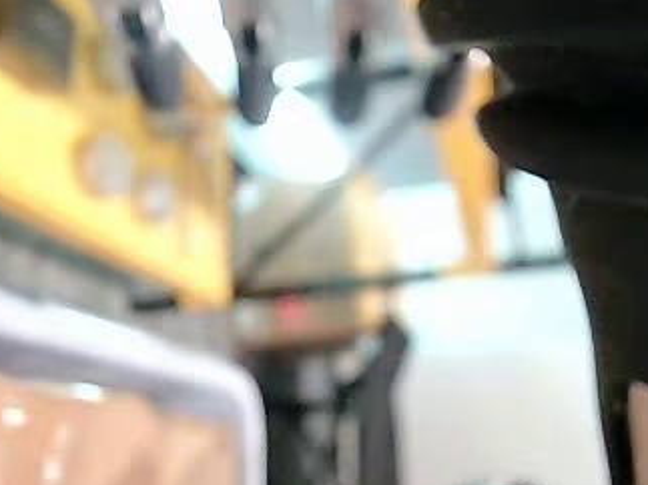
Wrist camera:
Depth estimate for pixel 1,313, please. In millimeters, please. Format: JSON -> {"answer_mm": 218}
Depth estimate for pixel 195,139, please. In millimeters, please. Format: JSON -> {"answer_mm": 957}
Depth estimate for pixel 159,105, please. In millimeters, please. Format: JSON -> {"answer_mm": 155}
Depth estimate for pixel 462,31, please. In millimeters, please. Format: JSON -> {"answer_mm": 62}
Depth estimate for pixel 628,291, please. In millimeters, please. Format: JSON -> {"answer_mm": 62}
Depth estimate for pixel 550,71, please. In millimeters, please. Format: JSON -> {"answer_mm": 57}
